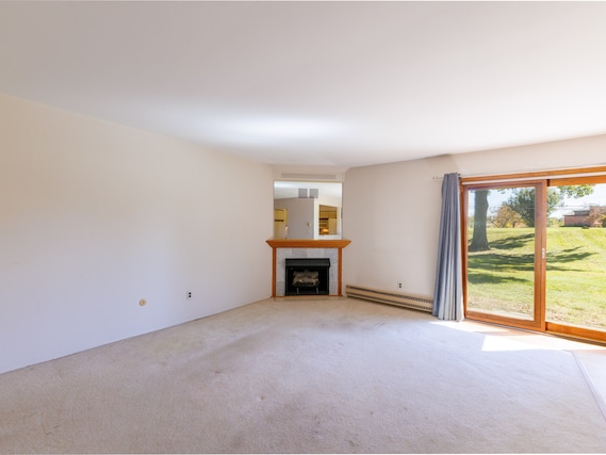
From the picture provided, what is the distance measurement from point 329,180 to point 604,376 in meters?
3.98

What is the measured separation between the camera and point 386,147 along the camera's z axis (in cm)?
386

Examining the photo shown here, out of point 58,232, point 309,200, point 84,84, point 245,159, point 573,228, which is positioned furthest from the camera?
point 309,200

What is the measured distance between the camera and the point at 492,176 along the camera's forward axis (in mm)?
3924

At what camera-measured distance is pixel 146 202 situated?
11.0ft

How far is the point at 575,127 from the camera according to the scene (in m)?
3.04

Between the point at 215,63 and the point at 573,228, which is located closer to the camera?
the point at 215,63

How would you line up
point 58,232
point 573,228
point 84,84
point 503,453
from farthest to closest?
point 573,228
point 58,232
point 84,84
point 503,453

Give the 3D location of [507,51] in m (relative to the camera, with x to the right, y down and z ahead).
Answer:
(1.21, -1.04, 1.77)

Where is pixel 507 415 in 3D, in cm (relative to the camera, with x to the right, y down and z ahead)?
(140, 128, 205)

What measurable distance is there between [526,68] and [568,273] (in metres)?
2.85

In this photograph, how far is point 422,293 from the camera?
4.49 m

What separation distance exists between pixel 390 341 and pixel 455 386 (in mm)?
935

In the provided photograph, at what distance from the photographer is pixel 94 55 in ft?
5.82

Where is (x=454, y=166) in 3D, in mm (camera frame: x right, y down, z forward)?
(2127, -858, 4200)

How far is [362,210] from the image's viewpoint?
5.10m

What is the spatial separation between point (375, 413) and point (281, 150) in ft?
10.5

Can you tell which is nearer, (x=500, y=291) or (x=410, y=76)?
(x=410, y=76)

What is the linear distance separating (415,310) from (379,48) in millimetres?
3807

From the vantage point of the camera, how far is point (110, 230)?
9.93ft

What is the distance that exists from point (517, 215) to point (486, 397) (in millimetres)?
2587

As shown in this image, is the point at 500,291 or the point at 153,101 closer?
the point at 153,101

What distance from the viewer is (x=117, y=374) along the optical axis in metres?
2.42
